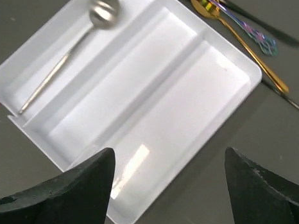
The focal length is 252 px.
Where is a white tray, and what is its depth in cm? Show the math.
Location: (182, 112)
Endpoints: (51, 160), (194, 14)
Size in pixels = √((194 - 51)² + (160 - 14)²) = 204 px
True size ≈ 27.2 cm
Distance = focal length · true size / size in pixels = 252 · 27.2 / 204 = 33.6 cm
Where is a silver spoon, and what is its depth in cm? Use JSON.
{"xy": [63, 60], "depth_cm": 36.1}
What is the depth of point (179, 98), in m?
0.357
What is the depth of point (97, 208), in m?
0.114
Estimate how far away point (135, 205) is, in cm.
32.6
